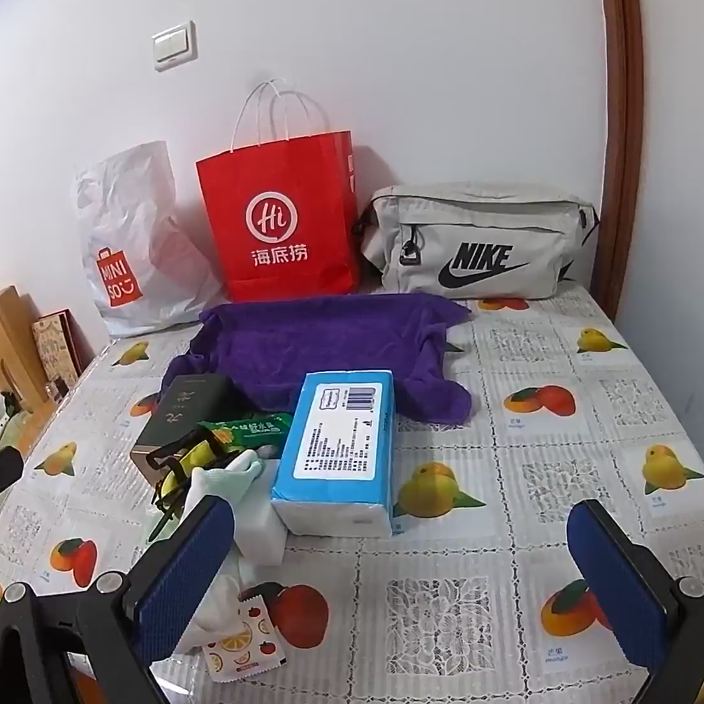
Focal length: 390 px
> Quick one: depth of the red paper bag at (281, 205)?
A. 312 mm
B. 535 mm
B
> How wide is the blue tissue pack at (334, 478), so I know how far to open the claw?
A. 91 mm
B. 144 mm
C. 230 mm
A
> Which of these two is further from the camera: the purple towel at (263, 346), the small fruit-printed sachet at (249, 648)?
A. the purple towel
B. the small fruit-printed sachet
A
